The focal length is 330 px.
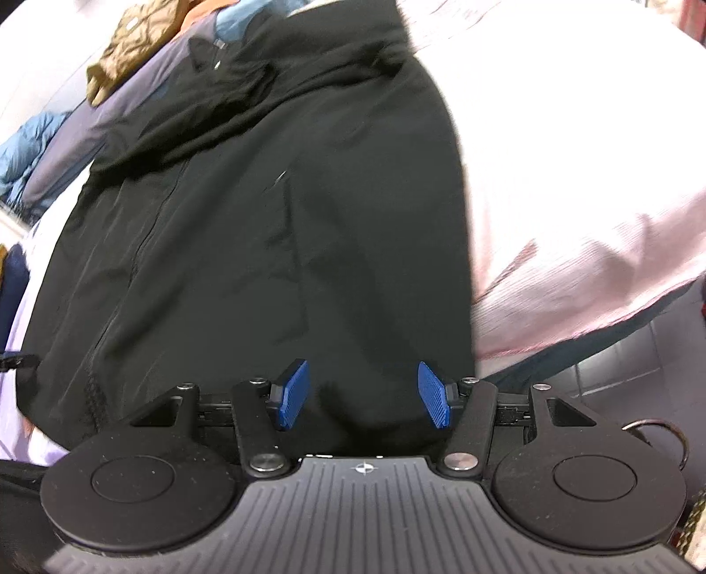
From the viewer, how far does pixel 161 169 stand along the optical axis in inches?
15.83

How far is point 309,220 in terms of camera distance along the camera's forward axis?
0.851 feet

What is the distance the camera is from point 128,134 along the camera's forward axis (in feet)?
1.461

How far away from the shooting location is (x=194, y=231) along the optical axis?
309 millimetres

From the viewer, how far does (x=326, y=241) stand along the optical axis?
244 millimetres

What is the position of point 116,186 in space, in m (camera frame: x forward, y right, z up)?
(0.434, -0.430, 0.191)

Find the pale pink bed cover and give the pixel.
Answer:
(574,199)

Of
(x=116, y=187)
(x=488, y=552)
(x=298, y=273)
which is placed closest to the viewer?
(x=488, y=552)

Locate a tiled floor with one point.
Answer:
(618, 367)

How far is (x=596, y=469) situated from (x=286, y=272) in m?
0.237

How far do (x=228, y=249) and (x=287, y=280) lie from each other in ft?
0.271

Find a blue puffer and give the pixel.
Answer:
(27, 146)

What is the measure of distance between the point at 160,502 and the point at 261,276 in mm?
230

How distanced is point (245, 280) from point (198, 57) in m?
0.525

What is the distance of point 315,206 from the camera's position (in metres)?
0.260

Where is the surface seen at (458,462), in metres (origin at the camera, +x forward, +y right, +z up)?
(0.058, 0.018, -0.032)

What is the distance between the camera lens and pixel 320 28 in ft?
1.062

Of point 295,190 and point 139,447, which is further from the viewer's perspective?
point 295,190

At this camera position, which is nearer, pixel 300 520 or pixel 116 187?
pixel 300 520

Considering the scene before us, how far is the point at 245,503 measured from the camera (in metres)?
0.047
